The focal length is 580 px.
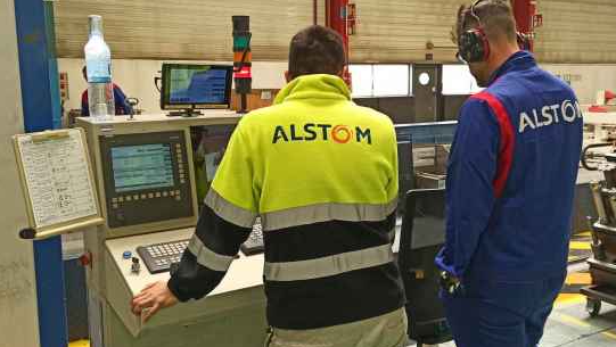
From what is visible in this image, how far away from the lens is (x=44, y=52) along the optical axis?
194 centimetres

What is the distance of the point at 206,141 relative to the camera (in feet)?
7.33

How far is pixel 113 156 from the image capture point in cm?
202

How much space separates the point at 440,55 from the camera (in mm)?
8369

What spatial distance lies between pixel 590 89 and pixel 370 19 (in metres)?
4.65

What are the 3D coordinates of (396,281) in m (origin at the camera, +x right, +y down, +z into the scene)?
(0.25, 0.30, 1.63)

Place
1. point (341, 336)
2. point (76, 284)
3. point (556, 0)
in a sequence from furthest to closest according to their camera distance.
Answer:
point (556, 0) → point (76, 284) → point (341, 336)

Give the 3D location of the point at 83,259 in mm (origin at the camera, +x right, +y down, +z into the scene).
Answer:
(-870, 336, 2236)

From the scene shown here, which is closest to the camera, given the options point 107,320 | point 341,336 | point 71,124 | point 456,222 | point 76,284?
point 341,336

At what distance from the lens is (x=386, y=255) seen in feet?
5.23

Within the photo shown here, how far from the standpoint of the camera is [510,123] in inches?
67.9

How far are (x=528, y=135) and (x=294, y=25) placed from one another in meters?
5.76

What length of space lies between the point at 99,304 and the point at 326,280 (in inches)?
43.2

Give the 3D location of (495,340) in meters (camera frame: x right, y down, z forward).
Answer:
(0.58, 0.52, 1.83)

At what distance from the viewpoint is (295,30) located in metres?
7.20

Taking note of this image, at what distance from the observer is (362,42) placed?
25.1 ft

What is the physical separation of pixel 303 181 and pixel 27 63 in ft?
3.61

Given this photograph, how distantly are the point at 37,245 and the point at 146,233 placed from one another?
0.37 meters

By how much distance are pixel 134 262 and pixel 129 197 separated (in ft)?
1.14

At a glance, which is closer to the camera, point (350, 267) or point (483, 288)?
point (350, 267)

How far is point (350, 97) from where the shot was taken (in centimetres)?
159

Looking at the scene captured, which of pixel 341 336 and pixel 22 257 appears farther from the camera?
pixel 22 257

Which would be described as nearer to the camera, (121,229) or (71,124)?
(121,229)
